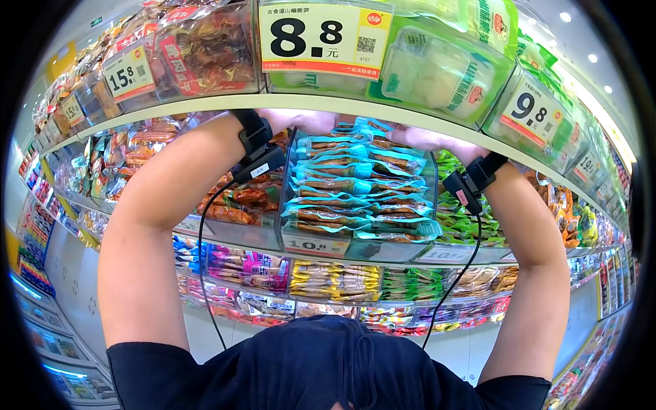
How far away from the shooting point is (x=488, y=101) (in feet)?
0.41

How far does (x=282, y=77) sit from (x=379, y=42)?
84 millimetres

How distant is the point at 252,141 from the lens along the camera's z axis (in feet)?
0.66

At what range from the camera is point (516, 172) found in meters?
0.16

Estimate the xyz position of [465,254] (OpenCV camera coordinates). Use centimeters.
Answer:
(23.1, 7.2, 28.7)

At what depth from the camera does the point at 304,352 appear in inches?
7.92

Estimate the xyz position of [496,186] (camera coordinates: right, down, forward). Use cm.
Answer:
(20.1, -2.8, 18.6)

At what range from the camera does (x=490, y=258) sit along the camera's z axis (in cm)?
31.7

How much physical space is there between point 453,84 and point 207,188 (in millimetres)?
247

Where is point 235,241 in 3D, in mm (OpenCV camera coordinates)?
(-150, 51, 325)

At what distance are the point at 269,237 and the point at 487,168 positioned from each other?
0.32 meters

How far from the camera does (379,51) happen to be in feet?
0.37

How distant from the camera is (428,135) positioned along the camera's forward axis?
0.799ft

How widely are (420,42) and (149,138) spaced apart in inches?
18.55

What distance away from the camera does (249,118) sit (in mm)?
189

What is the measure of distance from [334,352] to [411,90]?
11.21 inches

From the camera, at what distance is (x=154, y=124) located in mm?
330
